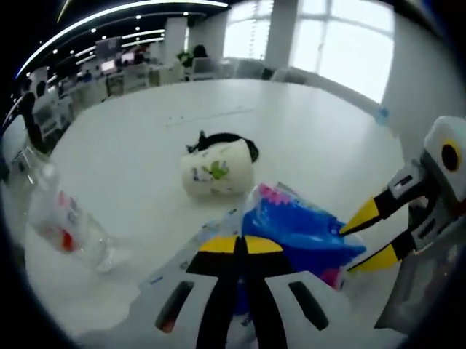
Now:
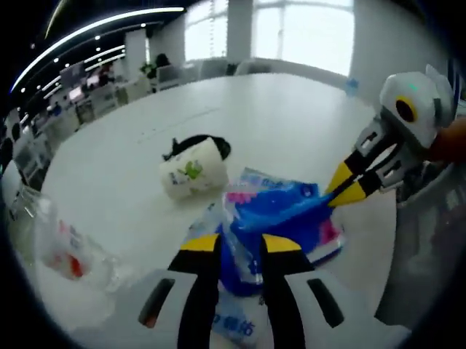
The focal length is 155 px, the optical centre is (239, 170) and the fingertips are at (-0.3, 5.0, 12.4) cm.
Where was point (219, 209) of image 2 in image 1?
[240, 212]
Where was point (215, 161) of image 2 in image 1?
[245, 166]
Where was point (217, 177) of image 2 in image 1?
[241, 183]
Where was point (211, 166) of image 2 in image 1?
[238, 170]
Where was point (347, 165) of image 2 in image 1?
[376, 203]
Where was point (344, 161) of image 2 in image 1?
[373, 198]
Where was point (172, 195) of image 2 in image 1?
[191, 192]
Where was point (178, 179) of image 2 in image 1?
[200, 176]
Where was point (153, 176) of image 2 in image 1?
[174, 167]
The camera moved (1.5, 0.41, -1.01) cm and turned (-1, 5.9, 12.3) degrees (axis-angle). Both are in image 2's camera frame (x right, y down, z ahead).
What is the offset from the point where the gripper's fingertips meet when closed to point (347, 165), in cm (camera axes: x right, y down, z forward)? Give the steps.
In image 1: (376, 203)
Lens distortion: too large to triangulate
Estimated depth ≈ 14.2 cm
Right of the camera ≈ 12.1 cm
Down from the camera ≈ -0.6 cm
From the fingertips = (right, down, depth) - fingertips = (12.1, -0.6, 14.2) - (-0.3, 5.0, 12.4) = (12.4, -5.6, 1.8) cm
Between the fingers? no
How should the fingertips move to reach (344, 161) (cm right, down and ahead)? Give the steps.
In image 1: (373, 198)
Lens distortion: too large to triangulate
Estimated depth ≈ 14.6 cm
Right of the camera ≈ 11.8 cm
Down from the camera ≈ -1.0 cm
From the fingertips = (right, down, depth) - fingertips = (11.8, -1.0, 14.6) - (-0.3, 5.0, 12.4) = (12.1, -6.0, 2.2) cm
Between the fingers? no
